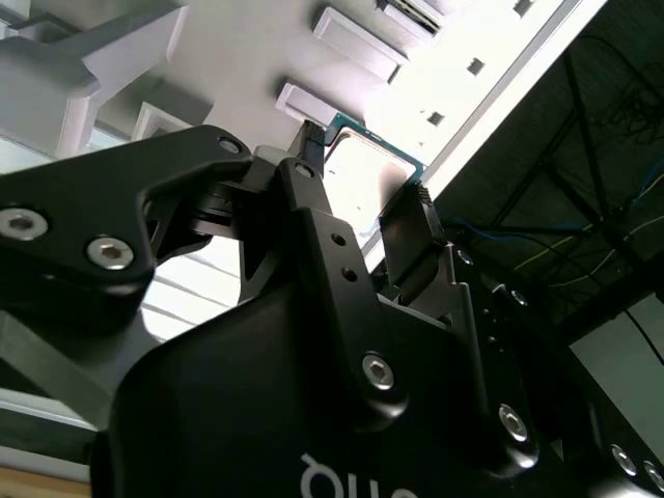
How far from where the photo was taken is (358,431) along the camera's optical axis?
0.064m

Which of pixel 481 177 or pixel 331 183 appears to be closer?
pixel 331 183

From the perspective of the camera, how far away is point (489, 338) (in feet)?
0.304

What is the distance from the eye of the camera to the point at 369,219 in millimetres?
162

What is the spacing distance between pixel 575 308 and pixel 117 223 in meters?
1.797

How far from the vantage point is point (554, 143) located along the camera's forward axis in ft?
3.790

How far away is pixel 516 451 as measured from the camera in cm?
7.0

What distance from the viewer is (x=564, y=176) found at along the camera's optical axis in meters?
1.222

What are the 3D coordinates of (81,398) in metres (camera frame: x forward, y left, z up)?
(0.062, 0.038, -0.023)

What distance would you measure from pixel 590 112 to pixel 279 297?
1.332 m

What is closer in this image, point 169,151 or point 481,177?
point 169,151

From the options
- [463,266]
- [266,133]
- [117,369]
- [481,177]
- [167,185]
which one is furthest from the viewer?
[481,177]

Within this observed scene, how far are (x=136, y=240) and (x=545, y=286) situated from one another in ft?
5.397

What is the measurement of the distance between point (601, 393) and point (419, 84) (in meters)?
0.215

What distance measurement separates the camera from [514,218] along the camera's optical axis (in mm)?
1301

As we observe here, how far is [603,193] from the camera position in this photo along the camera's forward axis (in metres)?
0.940

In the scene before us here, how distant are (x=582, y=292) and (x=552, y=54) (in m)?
1.513

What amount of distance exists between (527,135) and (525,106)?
0.086 metres

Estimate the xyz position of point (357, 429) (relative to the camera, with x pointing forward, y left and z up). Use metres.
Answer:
(0.064, -0.004, -0.028)

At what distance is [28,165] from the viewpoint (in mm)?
294

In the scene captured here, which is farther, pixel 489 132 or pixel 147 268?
pixel 489 132

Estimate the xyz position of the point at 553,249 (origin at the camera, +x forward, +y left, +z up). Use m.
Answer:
(1.382, -0.756, -0.007)

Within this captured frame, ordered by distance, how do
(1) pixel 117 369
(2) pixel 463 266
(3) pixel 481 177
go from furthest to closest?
(3) pixel 481 177 → (2) pixel 463 266 → (1) pixel 117 369
